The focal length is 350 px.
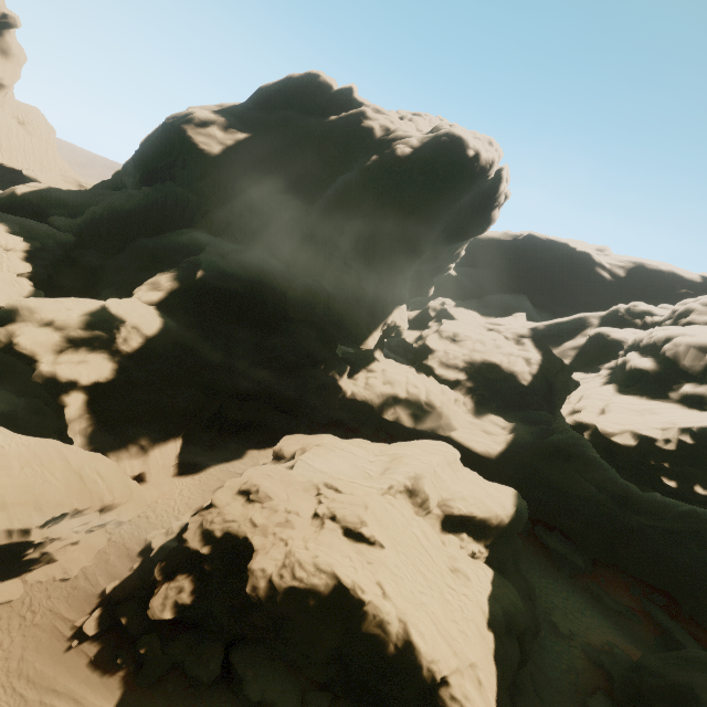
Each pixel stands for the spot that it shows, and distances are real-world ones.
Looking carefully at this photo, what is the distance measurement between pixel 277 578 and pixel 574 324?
46.8m

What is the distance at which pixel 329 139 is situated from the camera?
141ft

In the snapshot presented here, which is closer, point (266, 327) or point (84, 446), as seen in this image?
point (84, 446)

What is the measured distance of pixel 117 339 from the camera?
24.5 m

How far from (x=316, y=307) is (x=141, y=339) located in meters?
16.6

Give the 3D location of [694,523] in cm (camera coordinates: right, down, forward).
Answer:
(2788, 1387, 2892)

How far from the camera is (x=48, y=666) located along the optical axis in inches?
595

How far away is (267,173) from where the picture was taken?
41.4m

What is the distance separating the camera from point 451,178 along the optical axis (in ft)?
121

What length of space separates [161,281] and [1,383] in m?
13.4

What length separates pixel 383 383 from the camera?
38906 mm

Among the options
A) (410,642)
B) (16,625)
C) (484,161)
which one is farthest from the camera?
(484,161)

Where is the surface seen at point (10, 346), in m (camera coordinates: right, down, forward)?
(-21.77, -0.46, 22.44)

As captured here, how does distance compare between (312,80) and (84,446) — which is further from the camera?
(312,80)

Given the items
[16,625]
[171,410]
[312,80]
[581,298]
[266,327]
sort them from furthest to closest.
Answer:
1. [581,298]
2. [312,80]
3. [266,327]
4. [171,410]
5. [16,625]

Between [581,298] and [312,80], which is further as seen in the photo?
[581,298]

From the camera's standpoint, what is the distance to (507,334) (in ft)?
159

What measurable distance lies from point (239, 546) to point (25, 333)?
1949cm

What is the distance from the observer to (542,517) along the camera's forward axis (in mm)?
32688

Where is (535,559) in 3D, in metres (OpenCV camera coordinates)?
(15.48, 17.55, 30.11)

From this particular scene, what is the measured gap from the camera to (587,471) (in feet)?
94.6

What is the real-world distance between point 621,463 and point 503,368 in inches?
927

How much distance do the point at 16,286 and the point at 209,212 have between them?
20.0 meters
